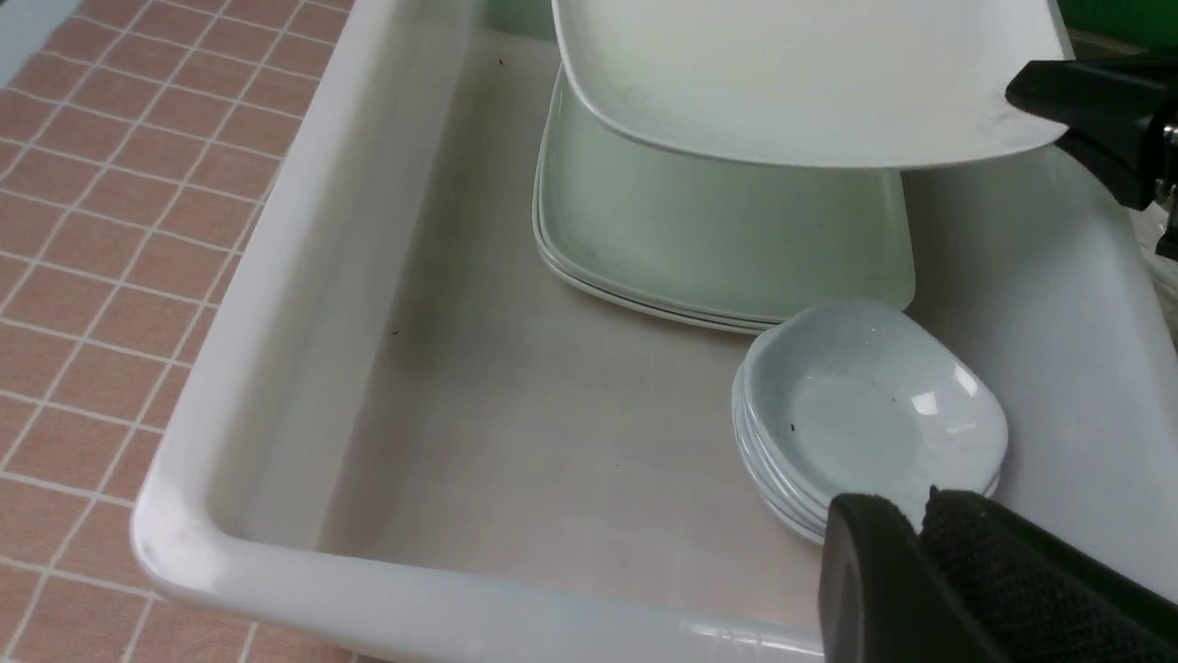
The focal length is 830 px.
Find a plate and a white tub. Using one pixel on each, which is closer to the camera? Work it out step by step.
Plate: pixel (710, 238), depth ≈ 53.6 cm
White tub: pixel (447, 489), depth ≈ 43.3 cm
Comparison: 43.3 < 53.6
Closer: white tub
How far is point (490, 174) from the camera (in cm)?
55.5
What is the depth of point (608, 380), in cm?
48.4
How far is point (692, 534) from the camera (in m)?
0.441
